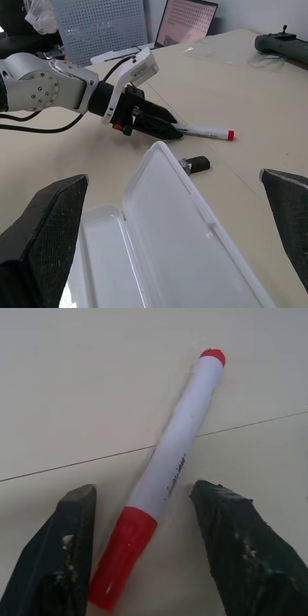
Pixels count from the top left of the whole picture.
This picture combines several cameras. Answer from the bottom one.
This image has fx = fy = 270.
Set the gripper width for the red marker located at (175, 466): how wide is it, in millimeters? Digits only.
13
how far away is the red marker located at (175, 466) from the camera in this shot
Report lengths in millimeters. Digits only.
104
